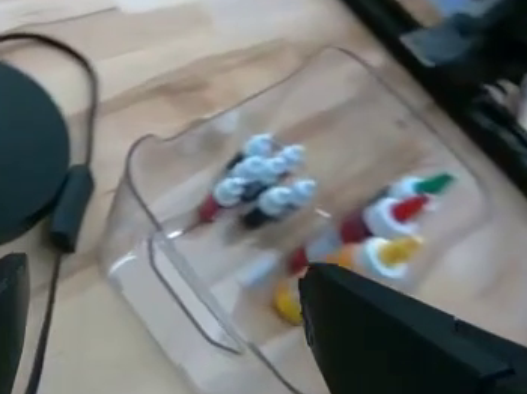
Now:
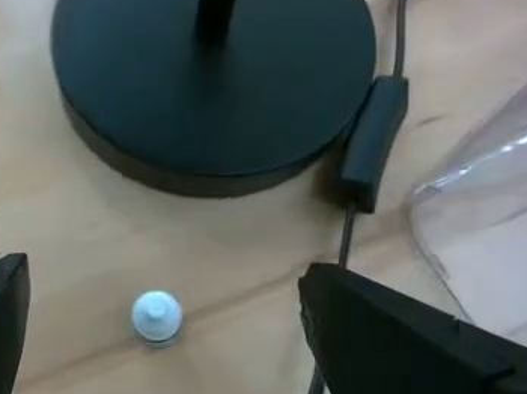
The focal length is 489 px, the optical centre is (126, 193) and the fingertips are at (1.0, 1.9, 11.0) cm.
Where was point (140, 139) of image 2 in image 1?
out of view
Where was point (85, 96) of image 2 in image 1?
out of view
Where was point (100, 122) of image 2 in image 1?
out of view
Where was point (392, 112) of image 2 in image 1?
[83, 186]
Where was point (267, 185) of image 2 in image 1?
[6, 240]
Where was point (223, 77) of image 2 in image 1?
out of view
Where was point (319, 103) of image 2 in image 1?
[36, 182]
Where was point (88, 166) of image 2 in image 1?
out of view
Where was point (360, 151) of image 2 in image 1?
[62, 212]
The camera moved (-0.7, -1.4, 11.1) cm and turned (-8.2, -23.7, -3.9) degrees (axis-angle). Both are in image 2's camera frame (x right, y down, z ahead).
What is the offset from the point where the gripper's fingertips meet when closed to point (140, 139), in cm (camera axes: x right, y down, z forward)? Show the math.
Same point in image 1: out of view, so can't triangulate
Estimated depth ≈ 21.7 cm
Right of the camera = (x - centre x) * depth / focal length = (140 - 126) * 21.7 / 489 = 0.6 cm
Down from the camera = (y - centre y) * depth / focal length = (139 - 193) * 21.7 / 489 = -2.4 cm
Offset = (right, down, depth) - fingertips = (0.6, -2.4, 21.7) - (1.0, 1.9, 11.0) = (-0.4, -4.3, 10.7) cm
Between the fingers? no
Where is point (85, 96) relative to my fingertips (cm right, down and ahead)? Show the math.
Same point in image 1: out of view, so can't triangulate
Estimated depth ≈ 22.5 cm
Right of the camera = (x - centre x) * depth / focal length = (85 - 126) * 22.5 / 489 = -1.9 cm
Down from the camera = (y - centre y) * depth / focal length = (96 - 193) * 22.5 / 489 = -4.5 cm
Offset = (right, down, depth) - fingertips = (-1.9, -4.5, 22.5) - (1.0, 1.9, 11.0) = (-2.9, -6.4, 11.5) cm
Between the fingers? no
